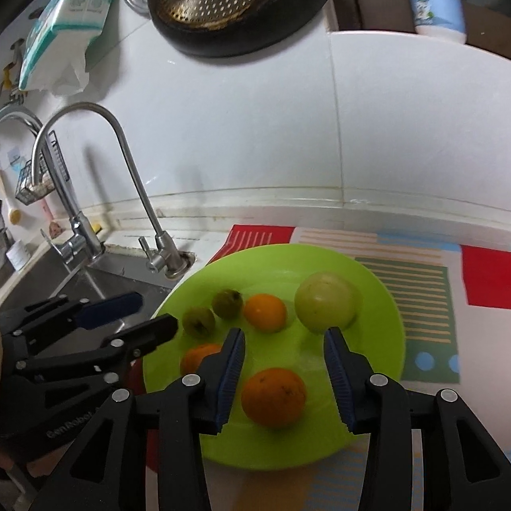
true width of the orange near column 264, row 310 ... 1.5 inches
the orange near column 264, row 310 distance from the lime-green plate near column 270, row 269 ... 2.7 inches
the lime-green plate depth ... 10.2 inches
